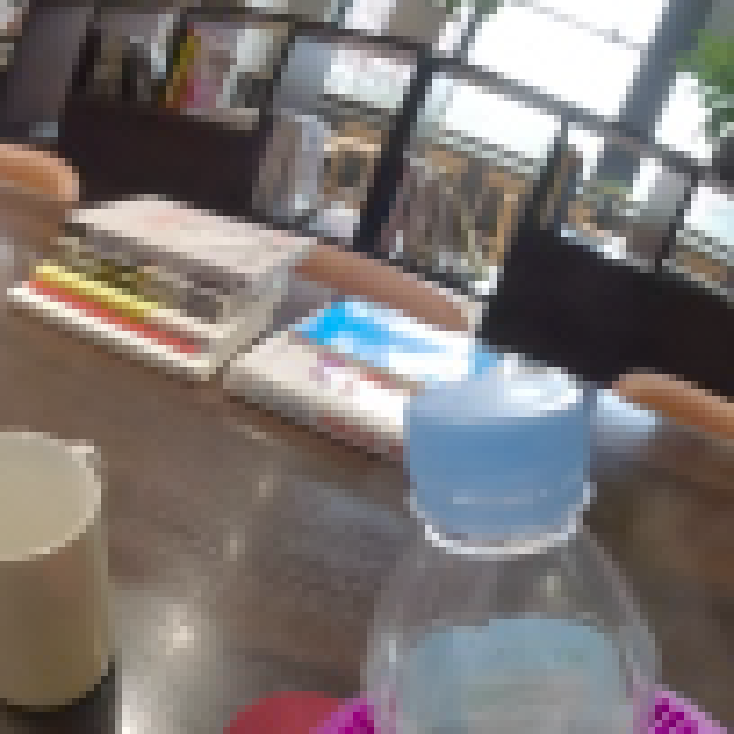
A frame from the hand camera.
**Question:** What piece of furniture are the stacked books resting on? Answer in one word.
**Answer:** Table

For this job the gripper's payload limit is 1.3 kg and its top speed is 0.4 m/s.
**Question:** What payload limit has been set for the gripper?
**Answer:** The gripper's payload limit is 1.3 kg.

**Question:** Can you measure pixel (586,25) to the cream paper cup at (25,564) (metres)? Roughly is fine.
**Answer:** 6.4 m

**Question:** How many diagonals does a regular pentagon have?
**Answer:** A regular pentagon has five diagonals.

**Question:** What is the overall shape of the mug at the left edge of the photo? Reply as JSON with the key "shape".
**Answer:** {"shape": "cylinder"}

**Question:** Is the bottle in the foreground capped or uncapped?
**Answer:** The bottle is capped.

